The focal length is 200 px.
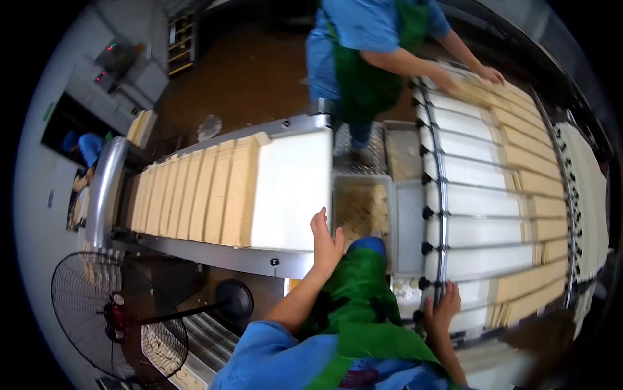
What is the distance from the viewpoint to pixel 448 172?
48.2 centimetres

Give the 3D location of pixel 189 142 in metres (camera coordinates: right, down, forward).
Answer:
(-1.566, -0.746, 1.982)

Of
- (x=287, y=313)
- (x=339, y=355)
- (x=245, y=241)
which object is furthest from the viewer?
(x=245, y=241)

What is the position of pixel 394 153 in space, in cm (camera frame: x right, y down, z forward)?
(60.9, -39.8, 148.4)

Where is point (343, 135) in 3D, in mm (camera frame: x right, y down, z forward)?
(207, -551, 1558)

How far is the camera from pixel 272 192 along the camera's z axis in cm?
62.7

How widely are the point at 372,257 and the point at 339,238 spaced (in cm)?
22.4

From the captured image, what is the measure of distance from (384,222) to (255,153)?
1.005 m

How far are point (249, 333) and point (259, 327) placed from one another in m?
0.021

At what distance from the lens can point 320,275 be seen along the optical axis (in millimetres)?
422

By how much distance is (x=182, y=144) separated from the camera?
195.4 centimetres

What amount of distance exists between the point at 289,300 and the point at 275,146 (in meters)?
0.502

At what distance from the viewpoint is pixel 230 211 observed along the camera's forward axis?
0.614 m

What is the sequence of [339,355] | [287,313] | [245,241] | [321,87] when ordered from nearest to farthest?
[339,355] → [287,313] → [245,241] → [321,87]

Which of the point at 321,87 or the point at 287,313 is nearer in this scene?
the point at 287,313

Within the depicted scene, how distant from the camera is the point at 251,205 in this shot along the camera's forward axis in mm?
633

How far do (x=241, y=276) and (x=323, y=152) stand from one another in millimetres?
1237

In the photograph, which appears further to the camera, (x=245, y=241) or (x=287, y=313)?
(x=245, y=241)

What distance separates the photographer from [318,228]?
1.533ft

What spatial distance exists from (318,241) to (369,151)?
1.211m

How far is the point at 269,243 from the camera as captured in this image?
1.977 ft

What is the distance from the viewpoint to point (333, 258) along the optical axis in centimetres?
43.9
